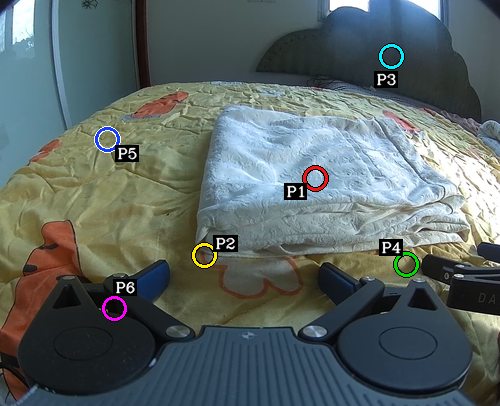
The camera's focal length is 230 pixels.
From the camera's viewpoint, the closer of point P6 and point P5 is point P6.
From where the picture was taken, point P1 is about 216 mm away.
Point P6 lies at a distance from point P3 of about 1883 mm.
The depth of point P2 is 155 mm.
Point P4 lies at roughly 158 mm from the camera.
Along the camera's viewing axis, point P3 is 1137 mm out.
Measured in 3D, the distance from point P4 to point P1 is 117 mm.
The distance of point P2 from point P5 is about 297 mm.
